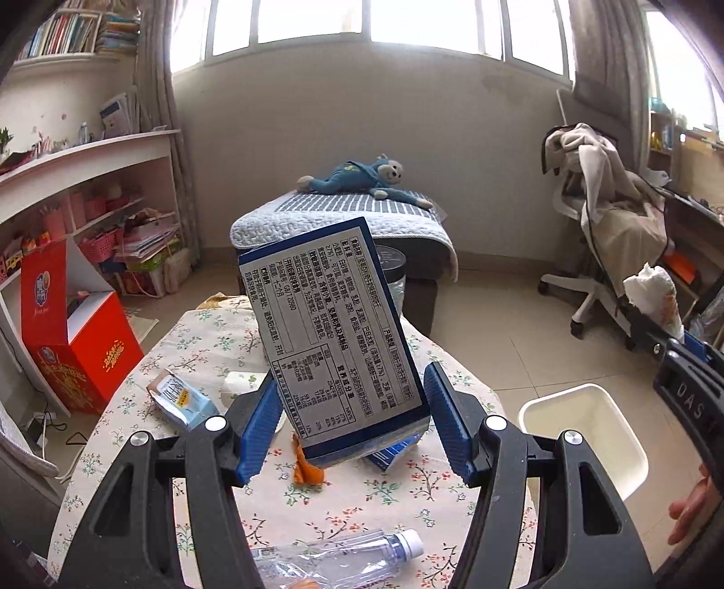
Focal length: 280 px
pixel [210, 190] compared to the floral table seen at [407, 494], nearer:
The floral table seen at [407, 494].
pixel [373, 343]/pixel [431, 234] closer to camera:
Pixel [373, 343].
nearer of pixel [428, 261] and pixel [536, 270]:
Pixel [428, 261].
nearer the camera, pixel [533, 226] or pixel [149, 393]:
Pixel [149, 393].
